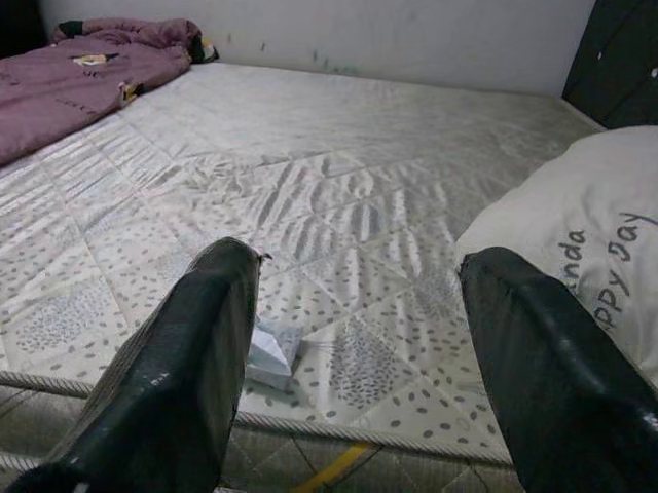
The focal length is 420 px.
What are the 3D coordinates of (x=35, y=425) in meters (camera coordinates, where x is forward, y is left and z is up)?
(0.353, 0.246, -0.153)

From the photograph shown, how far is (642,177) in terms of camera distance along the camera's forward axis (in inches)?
17.27

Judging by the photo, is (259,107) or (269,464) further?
(259,107)

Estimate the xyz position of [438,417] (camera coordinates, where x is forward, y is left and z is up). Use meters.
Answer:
(0.355, -0.093, -0.148)

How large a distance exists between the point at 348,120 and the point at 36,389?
0.84 meters

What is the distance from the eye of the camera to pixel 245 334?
8.8 cm

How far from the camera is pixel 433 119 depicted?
3.596ft

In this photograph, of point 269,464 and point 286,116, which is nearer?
point 269,464

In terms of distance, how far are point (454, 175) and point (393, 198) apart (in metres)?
0.18

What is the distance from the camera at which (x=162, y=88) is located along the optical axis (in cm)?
115.7

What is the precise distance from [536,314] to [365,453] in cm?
30.4

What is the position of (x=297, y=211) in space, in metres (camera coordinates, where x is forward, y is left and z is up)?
(0.637, 0.047, 0.049)

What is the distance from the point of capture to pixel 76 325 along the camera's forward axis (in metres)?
0.41

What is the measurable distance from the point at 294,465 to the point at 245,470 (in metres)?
0.04

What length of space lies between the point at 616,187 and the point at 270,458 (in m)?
0.42

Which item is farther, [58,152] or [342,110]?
[342,110]

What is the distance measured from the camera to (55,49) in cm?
129.7

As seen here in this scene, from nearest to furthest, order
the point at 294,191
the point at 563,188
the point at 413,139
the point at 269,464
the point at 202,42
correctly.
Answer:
1. the point at 269,464
2. the point at 563,188
3. the point at 294,191
4. the point at 413,139
5. the point at 202,42

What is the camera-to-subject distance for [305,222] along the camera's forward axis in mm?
609

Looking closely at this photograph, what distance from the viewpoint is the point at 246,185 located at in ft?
2.29

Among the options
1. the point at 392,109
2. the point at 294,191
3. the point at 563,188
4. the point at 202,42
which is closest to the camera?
the point at 563,188

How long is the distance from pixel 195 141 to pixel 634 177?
2.387 feet

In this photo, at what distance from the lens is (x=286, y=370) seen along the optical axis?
0.35 meters
